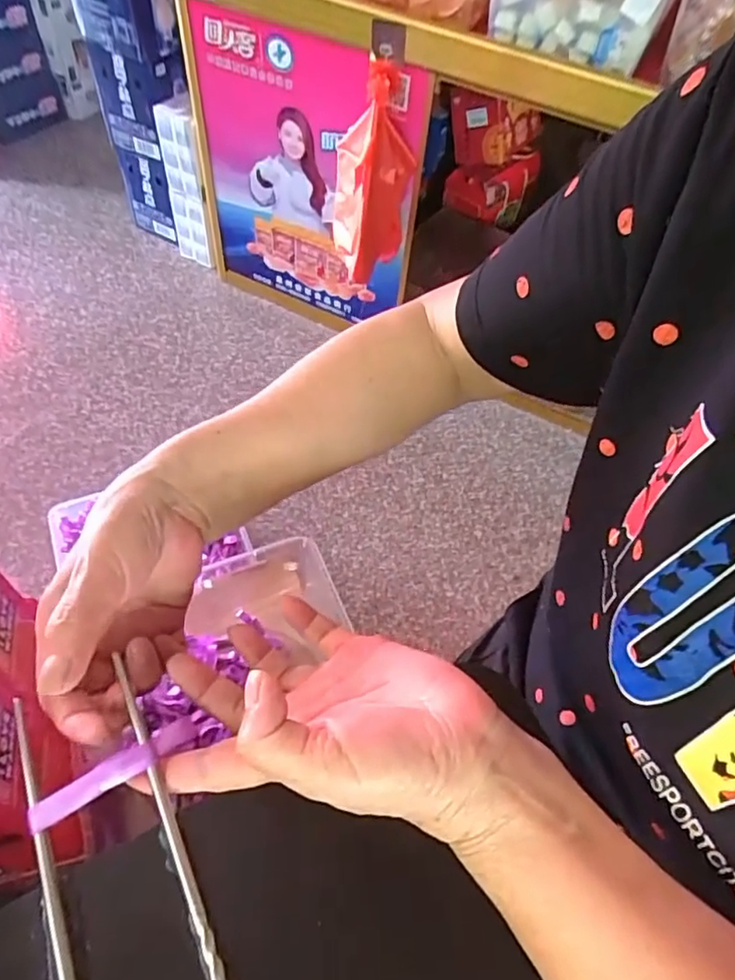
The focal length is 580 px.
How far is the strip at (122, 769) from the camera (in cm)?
25.7
